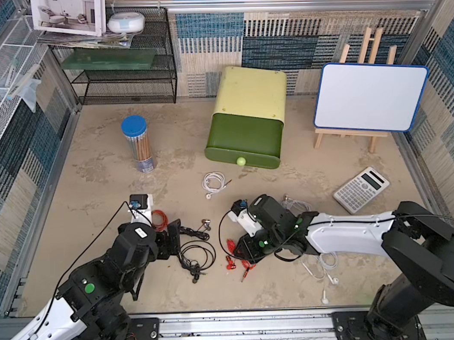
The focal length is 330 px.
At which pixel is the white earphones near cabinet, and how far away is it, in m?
(213, 181), 1.004 m
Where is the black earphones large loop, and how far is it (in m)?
(195, 256), 0.867 m
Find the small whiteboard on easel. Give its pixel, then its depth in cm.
(372, 98), 95.6 cm
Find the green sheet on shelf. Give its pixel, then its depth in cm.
(82, 59), 100.2 cm
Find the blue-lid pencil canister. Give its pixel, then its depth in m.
(134, 127), 0.890 m
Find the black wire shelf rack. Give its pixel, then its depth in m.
(134, 62), 0.955 m
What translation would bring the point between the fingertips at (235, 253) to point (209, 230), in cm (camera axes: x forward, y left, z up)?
4.2, 7.1, 4.6
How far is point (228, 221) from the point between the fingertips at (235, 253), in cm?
10.0
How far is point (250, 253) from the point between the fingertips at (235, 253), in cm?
10.8
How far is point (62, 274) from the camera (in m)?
0.569
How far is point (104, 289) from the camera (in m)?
0.541
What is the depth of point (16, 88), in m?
0.776
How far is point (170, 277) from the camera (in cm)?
83.8
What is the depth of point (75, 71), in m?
1.154
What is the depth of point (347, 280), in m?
0.826
